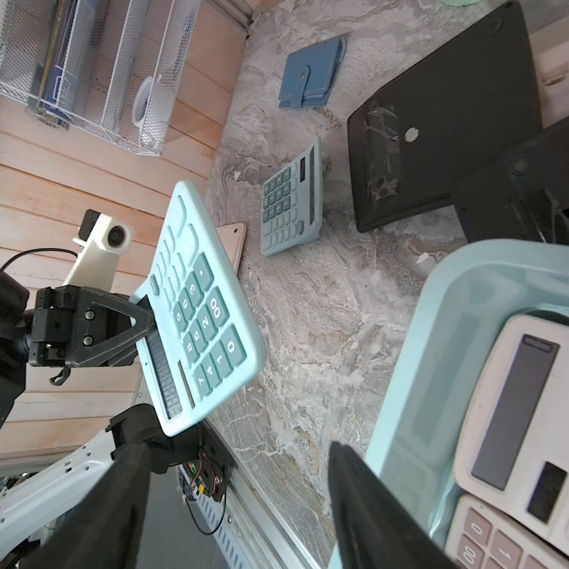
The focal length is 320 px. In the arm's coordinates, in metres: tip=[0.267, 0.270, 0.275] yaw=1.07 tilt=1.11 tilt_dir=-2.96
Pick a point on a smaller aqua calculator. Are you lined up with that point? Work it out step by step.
Smaller aqua calculator: at (291, 206)
Spot straight below the gripper: (478, 422)
Offset right in the image ≈ -0.193 m
Offset up in the image ≈ 0.251 m
Image right, in the arm's axes = (cos(yaw), sin(yaw)) = (cos(1.07), sin(1.07)) = (0.480, 0.877)
Image up, in the arm's axes = (-sin(yaw), cos(yaw)) = (-0.877, 0.480)
Move = offset right * image right + offset up * image up = -0.193 * (0.480, 0.877) + 0.251 * (-0.877, 0.480) = (-0.313, -0.049) m
Target = tip + move = (0.267, 0.270) + (-0.313, -0.049) = (-0.046, 0.221) m
Length of the move = sqrt((-0.313)^2 + (-0.049)^2) = 0.317 m
Lined up (within 0.02 m)? 0.317 >= 0.02, so no
